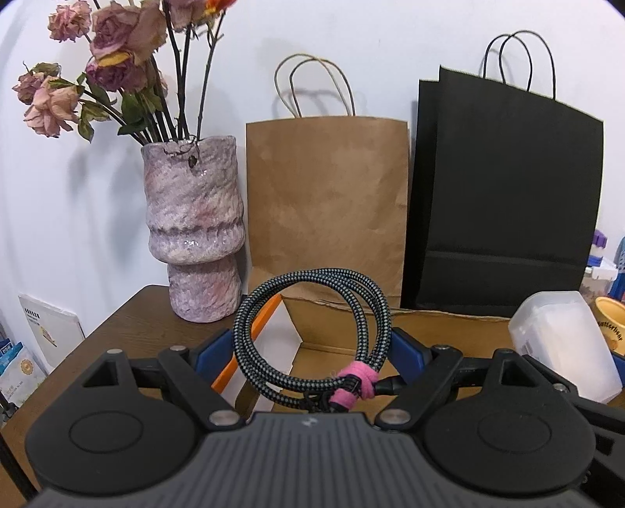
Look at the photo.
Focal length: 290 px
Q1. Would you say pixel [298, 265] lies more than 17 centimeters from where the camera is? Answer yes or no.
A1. yes

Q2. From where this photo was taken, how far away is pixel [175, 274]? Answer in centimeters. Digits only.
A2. 35.7

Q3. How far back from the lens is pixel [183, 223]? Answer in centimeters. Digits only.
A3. 30.5

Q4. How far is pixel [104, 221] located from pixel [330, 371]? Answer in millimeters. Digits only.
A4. 507

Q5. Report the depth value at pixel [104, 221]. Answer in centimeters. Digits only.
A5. 47.3

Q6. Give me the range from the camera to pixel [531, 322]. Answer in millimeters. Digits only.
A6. 137

